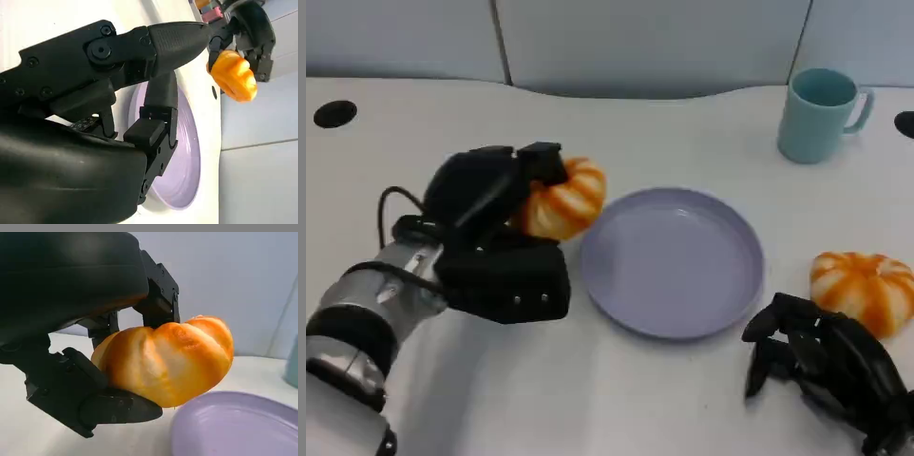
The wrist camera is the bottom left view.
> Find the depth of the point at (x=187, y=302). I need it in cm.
41.5 centimetres
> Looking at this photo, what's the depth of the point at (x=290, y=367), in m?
0.338 metres
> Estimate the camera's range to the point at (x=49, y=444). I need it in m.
0.187 metres
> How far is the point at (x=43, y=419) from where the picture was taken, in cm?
21.6 centimetres
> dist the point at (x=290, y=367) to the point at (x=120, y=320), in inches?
14.5 inches
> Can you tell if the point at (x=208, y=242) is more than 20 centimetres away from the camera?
yes
